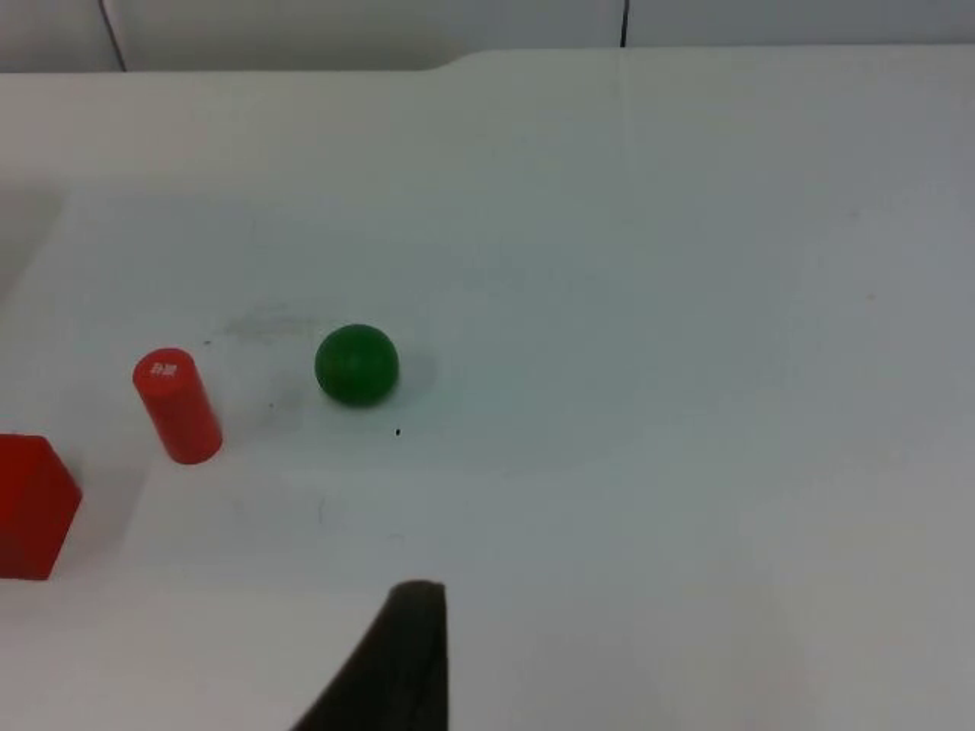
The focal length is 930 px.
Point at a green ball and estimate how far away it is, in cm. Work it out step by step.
Location: (358, 364)
Endpoints: (314, 365), (399, 365)
Apparent size = 399 - 314 = 85 px
True size ≈ 4.4 cm
Depth = focal length × true size / apparent size = 930 × 4.4 / 85 = 48.1 cm
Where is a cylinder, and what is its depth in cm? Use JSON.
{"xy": [177, 405], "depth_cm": 43.8}
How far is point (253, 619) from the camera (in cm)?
41.8
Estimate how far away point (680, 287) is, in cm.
55.5
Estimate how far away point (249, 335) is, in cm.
53.2
